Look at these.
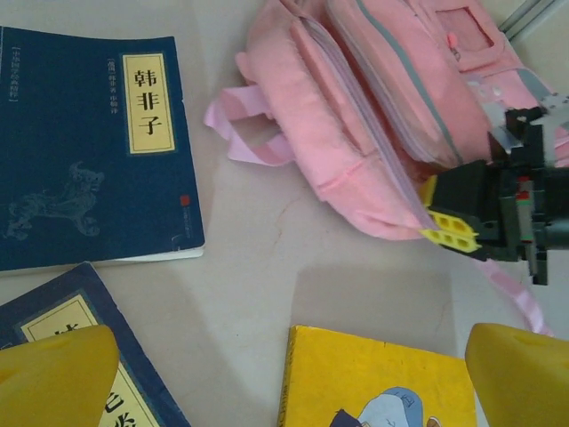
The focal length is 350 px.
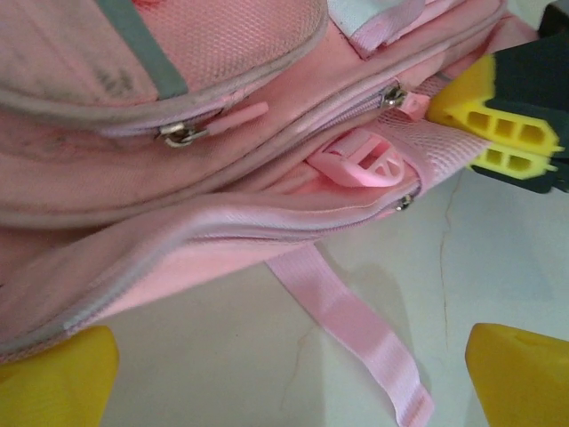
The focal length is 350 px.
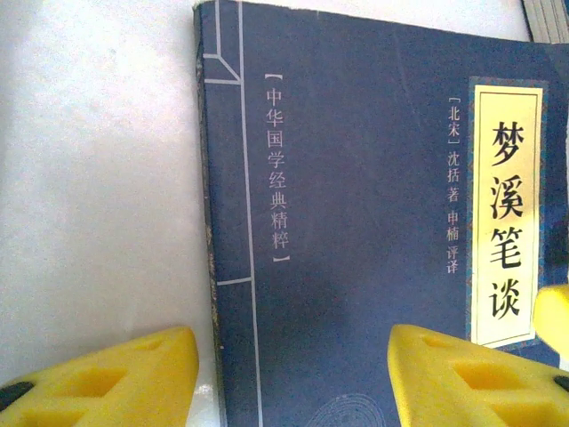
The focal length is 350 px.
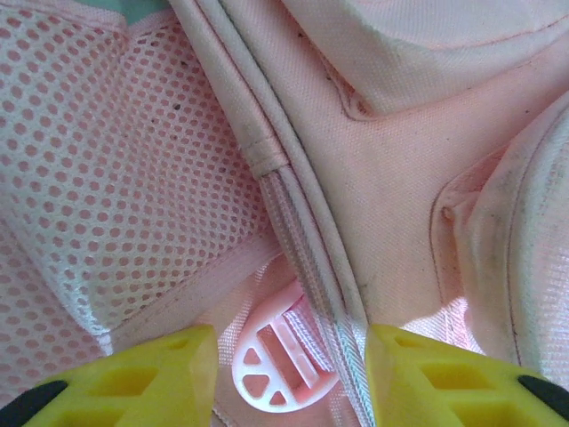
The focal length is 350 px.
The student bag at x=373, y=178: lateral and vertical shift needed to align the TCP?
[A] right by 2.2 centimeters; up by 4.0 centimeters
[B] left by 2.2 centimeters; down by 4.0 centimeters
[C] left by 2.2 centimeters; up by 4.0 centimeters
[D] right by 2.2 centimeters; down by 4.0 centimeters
A
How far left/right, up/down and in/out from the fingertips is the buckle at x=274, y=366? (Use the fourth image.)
Left by 0.5 centimeters; down by 1.3 centimeters; forward by 0.3 centimeters.
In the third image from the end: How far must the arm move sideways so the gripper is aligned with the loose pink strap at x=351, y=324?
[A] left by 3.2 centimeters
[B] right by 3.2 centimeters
B
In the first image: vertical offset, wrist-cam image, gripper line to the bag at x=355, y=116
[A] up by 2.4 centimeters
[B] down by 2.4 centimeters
A
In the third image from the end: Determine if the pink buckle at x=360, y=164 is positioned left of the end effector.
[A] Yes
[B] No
B
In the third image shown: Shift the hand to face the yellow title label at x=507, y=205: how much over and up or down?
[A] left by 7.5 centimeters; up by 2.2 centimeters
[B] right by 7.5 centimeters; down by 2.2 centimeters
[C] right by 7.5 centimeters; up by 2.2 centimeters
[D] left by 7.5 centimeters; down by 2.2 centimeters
C
